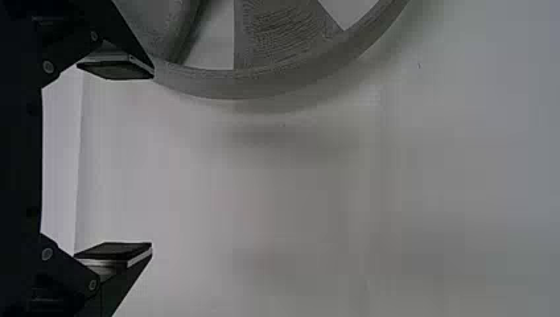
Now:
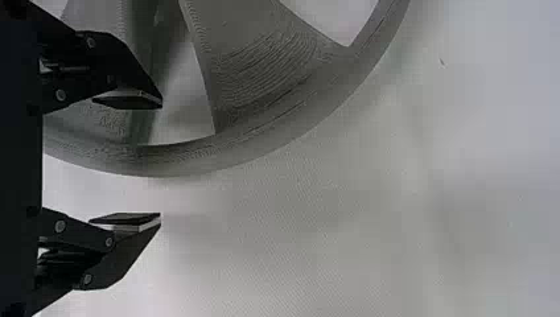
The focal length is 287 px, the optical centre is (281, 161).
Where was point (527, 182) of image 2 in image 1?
[452, 171]
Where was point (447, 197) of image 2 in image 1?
[390, 165]
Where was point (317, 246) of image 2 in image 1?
[286, 175]
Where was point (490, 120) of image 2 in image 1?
[441, 118]
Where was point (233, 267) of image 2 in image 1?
[221, 175]
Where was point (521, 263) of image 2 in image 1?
[428, 226]
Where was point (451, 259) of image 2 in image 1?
[379, 210]
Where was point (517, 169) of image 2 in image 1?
[448, 159]
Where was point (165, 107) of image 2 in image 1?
[202, 45]
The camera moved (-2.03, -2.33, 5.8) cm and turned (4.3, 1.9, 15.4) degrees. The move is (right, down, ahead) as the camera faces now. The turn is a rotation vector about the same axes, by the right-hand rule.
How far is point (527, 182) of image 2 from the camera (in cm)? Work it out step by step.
In image 1: (452, 171)
Lens distortion: small
With the camera's turn undone = (452, 171) rotated by (-4.3, -1.9, -15.4) degrees = (439, 148)
Disparity in x = 439 - 527 = -88 px
Pixels from centre = 439 - 281 = 158 px
Depth = (focal length · move right - pixels from centre · move ahead) / disparity = (287 · (-2.03) - 158 · 5.8) / (-88) = (-582.61 - 916.4) / (-88) = -1499.01 / (-88) = 17.0 cm
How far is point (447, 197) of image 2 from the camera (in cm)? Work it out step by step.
In image 1: (390, 165)
Lens distortion: small
With the camera's turn undone = (390, 165) rotated by (-4.3, -1.9, -15.4) degrees = (379, 159)
Disparity in x = 379 - 447 = -68 px
Pixels from centre = 379 - 281 = 98 px
Depth = (focal length · move right - pixels from centre · move ahead) / disparity = (287 · (-2.03) - 98 · 5.8) / (-68) = (-582.61 - 568.4) / (-68) = -1151.01 / (-68) = 16.9 cm
